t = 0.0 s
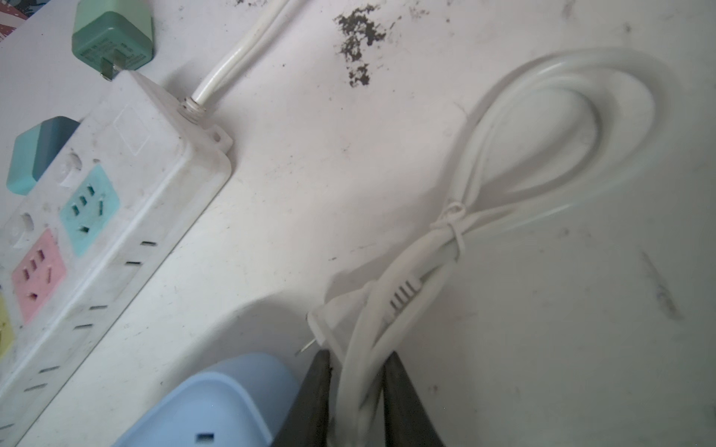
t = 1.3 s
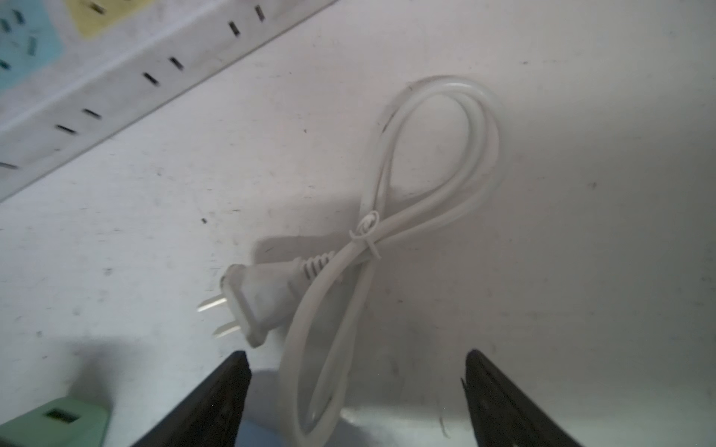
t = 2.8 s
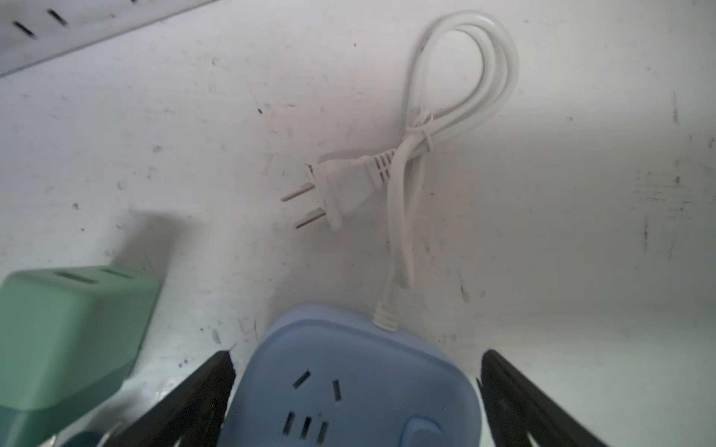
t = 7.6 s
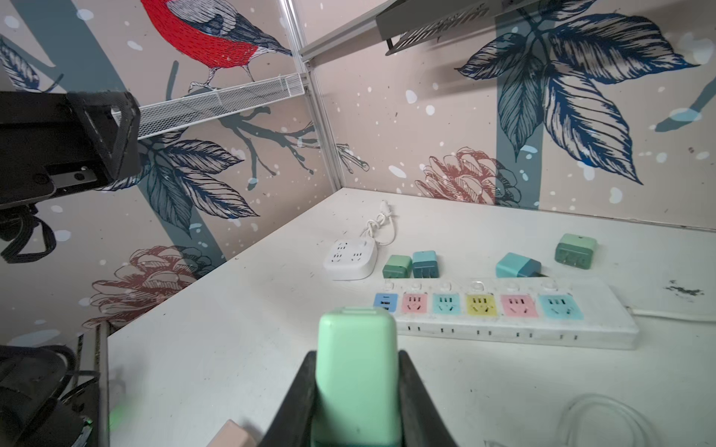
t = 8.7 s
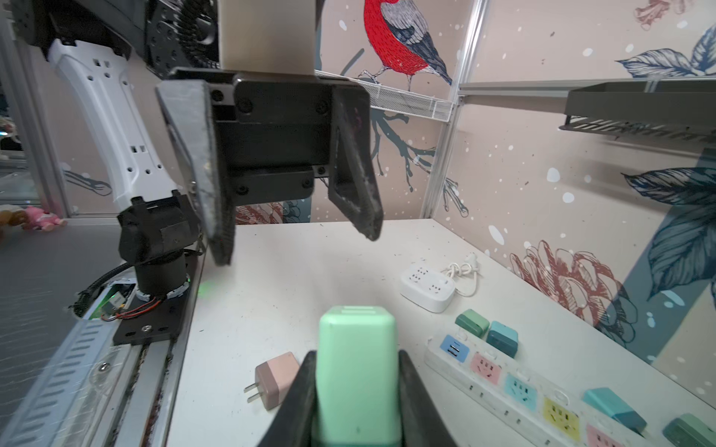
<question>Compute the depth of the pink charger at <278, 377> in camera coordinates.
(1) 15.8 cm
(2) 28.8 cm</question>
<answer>2</answer>
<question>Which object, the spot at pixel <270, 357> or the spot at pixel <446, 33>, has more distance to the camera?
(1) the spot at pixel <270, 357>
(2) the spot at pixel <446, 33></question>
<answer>2</answer>
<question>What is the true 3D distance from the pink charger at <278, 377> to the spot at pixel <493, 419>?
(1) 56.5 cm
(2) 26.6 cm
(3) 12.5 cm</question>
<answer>2</answer>
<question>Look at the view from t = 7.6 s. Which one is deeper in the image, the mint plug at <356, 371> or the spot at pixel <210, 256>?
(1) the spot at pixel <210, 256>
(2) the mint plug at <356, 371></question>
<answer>1</answer>
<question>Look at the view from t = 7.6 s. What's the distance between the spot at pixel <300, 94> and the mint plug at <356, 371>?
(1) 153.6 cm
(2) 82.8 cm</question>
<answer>2</answer>
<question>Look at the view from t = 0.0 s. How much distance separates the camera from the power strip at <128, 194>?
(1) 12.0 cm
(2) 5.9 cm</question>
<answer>1</answer>
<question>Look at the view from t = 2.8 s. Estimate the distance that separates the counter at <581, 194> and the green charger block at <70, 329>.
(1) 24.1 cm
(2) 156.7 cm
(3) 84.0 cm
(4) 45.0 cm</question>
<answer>1</answer>
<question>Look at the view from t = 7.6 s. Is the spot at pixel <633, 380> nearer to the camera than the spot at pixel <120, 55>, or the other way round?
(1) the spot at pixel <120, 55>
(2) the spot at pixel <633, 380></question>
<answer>2</answer>
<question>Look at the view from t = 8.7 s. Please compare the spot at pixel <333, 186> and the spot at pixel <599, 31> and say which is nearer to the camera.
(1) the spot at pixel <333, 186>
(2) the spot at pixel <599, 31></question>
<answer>1</answer>
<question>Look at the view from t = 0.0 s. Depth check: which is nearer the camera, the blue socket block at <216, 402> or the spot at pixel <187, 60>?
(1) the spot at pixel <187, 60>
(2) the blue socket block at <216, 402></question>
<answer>2</answer>
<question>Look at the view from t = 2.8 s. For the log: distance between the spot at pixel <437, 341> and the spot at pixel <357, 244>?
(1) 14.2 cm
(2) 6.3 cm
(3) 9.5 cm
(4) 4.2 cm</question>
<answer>2</answer>
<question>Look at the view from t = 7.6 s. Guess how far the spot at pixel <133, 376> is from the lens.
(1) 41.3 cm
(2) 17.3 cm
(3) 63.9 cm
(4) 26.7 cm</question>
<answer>1</answer>
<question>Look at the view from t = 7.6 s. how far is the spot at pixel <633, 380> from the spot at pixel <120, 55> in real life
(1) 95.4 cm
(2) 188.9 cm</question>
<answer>1</answer>
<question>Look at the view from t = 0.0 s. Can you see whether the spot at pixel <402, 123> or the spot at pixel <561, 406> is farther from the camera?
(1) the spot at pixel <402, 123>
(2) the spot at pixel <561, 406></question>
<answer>1</answer>
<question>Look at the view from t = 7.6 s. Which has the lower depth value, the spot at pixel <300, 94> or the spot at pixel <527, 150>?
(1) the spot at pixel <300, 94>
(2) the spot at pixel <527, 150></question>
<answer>2</answer>
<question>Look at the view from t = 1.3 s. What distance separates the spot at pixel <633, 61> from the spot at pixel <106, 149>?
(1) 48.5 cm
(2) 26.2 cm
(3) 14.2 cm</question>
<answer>2</answer>
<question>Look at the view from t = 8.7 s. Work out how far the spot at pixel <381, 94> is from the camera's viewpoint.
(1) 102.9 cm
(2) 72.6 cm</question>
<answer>2</answer>
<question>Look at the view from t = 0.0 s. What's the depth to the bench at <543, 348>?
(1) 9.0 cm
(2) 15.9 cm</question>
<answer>1</answer>
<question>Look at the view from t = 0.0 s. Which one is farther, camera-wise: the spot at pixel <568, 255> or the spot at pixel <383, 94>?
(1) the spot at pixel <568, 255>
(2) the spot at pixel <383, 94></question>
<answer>2</answer>
